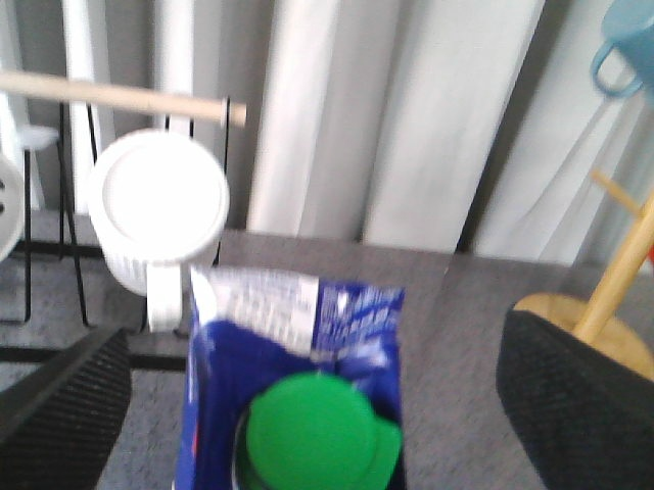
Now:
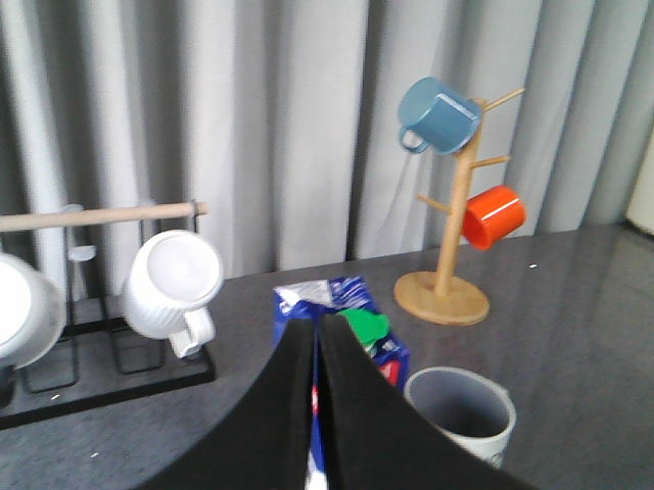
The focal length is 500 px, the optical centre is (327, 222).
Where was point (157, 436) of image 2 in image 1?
hidden
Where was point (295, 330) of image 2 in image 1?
on the gripper
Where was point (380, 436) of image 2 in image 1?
on the gripper
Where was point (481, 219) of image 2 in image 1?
out of view
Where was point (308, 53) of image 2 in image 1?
out of view
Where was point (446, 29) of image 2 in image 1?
out of view
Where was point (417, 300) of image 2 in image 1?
hidden
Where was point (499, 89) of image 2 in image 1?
out of view
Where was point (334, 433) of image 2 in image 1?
on the gripper
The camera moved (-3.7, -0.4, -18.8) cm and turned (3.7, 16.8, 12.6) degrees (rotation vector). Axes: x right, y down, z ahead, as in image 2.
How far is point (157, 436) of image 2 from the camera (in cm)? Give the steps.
Same point in image 1: hidden, so can't triangulate
Depth by eye ≈ 45.7 cm
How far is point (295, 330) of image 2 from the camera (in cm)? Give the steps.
Same point in image 1: it moves with the camera, so can't triangulate
Depth by eye ≈ 10.5 cm
